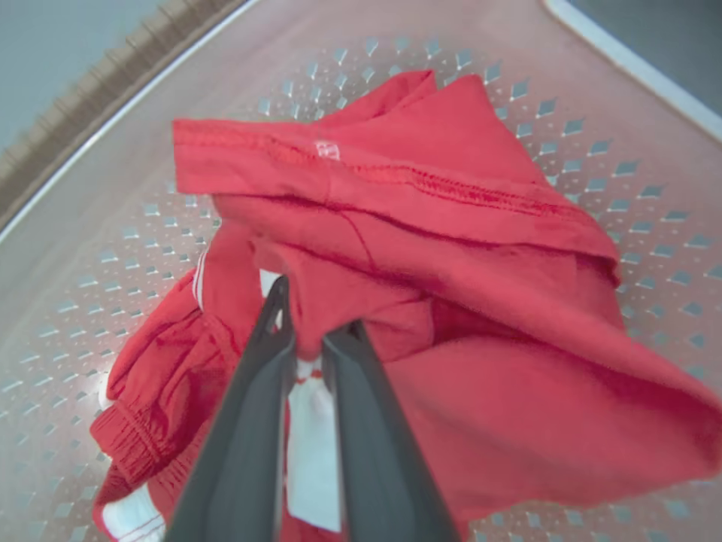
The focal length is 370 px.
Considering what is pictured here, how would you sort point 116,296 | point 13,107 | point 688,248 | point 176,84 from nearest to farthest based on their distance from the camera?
1. point 176,84
2. point 688,248
3. point 116,296
4. point 13,107

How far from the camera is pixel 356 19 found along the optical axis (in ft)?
0.447

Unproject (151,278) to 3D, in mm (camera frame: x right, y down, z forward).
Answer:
(-109, 4, 180)

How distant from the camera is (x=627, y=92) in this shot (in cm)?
12.4

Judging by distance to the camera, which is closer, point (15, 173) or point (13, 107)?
point (15, 173)

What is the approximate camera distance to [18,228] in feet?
0.343

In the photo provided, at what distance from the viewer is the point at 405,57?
153mm

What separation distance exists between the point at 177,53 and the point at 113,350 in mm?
156

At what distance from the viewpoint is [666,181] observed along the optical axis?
13.6 cm

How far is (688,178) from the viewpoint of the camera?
130mm

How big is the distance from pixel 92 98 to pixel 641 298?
225 mm

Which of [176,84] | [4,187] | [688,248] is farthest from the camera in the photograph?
[688,248]

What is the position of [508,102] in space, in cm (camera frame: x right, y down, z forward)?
(6.0, -6.9, 15.4)

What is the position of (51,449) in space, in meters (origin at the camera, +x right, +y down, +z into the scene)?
(-0.148, 0.087, 0.158)

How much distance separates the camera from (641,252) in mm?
162

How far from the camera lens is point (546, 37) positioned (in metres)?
0.125

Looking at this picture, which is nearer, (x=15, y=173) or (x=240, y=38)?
(x=15, y=173)

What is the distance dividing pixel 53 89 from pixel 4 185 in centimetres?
24.3

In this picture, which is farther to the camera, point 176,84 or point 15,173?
point 176,84

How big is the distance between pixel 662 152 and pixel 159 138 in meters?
0.176

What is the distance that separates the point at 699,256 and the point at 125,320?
10.00 inches

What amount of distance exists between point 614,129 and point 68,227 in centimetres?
19.9

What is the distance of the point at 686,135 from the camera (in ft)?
0.398
